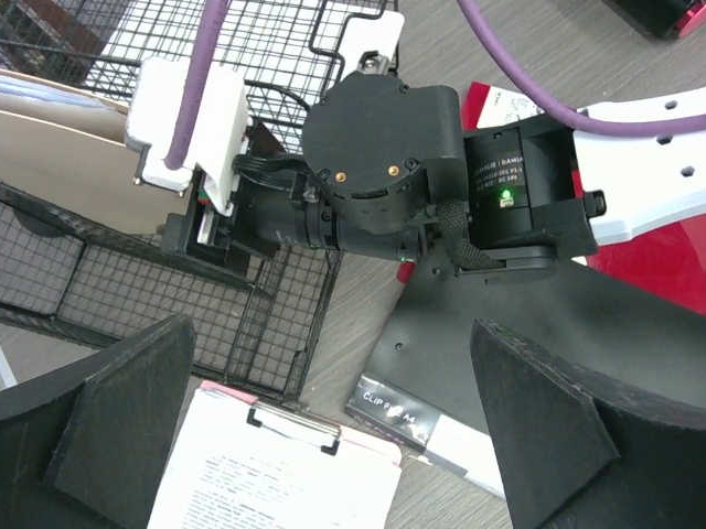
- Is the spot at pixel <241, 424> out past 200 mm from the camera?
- Yes
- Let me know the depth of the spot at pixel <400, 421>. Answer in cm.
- 45.6 cm
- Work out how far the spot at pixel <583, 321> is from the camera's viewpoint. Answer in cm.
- 47.5 cm
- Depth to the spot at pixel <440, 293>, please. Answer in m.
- 0.492 m
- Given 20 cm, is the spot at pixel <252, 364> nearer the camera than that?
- No
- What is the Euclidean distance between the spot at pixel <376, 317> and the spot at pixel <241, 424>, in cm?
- 17.6 cm
